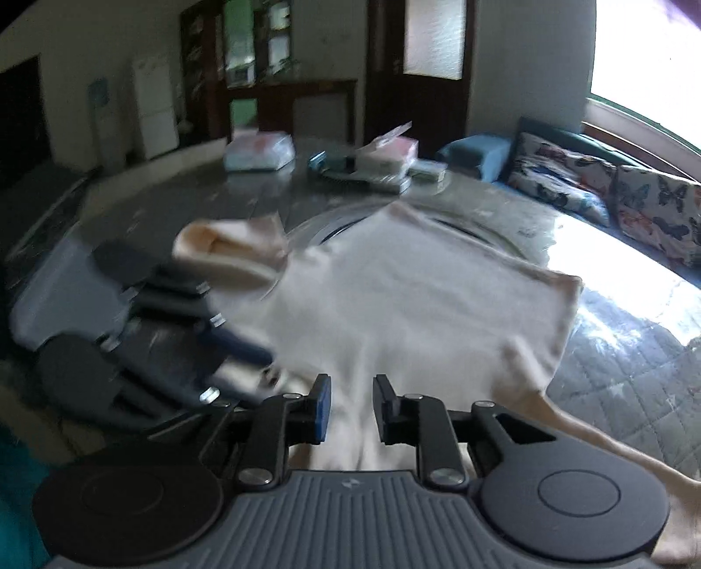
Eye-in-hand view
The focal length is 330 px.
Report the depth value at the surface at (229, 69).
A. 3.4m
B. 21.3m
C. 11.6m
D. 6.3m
A
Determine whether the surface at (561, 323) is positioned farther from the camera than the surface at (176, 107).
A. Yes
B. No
B
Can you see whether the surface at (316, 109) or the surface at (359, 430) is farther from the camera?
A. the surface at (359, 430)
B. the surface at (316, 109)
B
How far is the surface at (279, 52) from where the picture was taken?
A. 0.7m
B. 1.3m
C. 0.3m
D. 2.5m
D
